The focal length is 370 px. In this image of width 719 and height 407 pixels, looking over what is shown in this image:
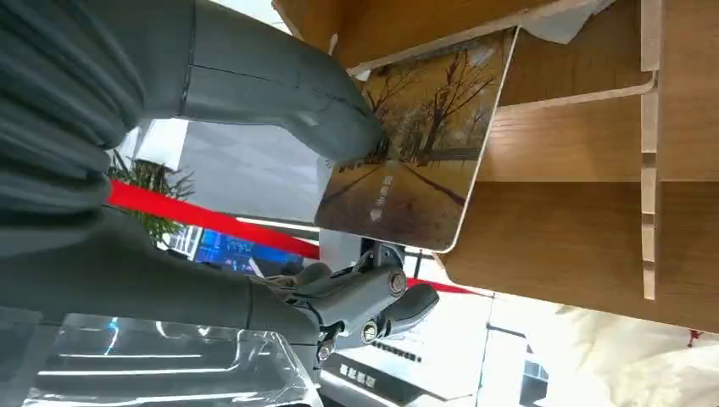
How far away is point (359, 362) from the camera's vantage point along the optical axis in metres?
5.04

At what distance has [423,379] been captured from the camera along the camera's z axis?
463.6 centimetres

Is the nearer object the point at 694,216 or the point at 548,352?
the point at 694,216

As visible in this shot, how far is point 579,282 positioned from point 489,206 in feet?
0.19

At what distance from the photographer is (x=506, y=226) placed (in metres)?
0.19

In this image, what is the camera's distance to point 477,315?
4.87 m

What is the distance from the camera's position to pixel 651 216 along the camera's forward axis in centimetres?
11.1

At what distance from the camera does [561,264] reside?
16.5cm

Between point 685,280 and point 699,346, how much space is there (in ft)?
2.10

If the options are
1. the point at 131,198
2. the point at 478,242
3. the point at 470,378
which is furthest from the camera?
the point at 470,378

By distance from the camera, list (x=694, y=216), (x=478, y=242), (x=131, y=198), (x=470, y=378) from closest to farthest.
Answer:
(x=694, y=216) < (x=478, y=242) < (x=131, y=198) < (x=470, y=378)

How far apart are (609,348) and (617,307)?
0.62 meters

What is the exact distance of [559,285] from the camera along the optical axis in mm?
163

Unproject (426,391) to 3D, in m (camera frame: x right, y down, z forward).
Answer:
(0.839, 2.325, 4.584)

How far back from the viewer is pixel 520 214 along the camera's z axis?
0.606ft

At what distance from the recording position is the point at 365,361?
5006 mm

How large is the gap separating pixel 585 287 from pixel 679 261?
3.4 centimetres

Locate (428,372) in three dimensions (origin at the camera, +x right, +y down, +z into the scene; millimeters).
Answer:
(872, 2120, 4653)

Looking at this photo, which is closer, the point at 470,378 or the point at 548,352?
the point at 548,352

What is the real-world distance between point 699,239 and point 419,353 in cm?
504.5

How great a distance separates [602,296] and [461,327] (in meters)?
5.08

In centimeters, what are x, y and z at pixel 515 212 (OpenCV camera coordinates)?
(7.9, 0.3, 18.7)
